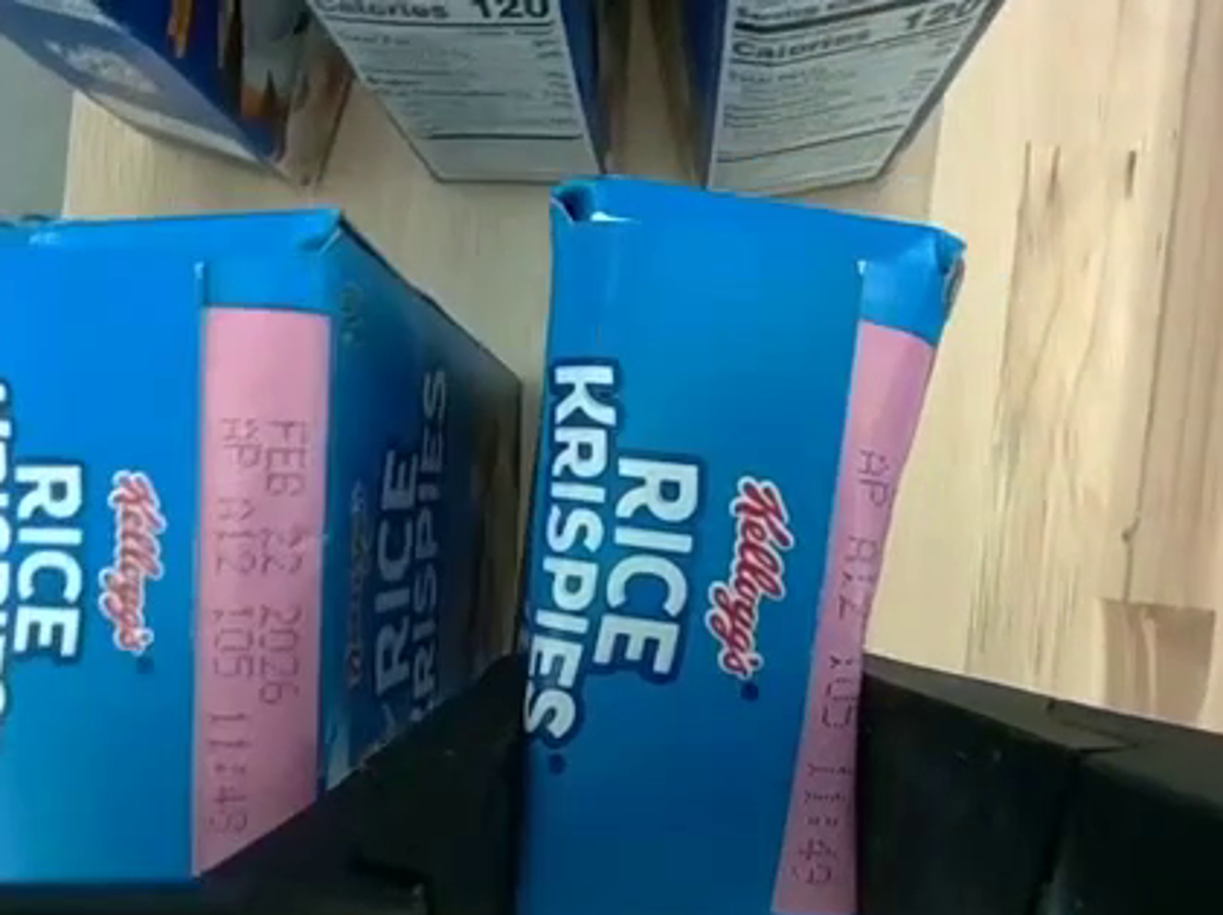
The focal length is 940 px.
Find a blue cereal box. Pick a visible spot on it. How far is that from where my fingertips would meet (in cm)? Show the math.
Where the fingertips would meet: pixel (667, 694), depth: about 11.0 cm
Blue cereal box: pixel (750, 315), depth: about 8.6 cm
Forward = object depth - fingertip depth = 8.6 - 11.0 = -2.4 cm
Right of the fingertips: about 0.6 cm
Down from the fingertips: about -3.9 cm
Straight-line distance = sqrt(forward^2 + right^2 + down^2) = sqrt((-2.4)^2 + 0.6^2 + (-3.9)^2) = 4.6 cm
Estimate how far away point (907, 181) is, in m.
0.201
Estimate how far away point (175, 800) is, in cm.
9.0
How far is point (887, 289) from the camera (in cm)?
8.7
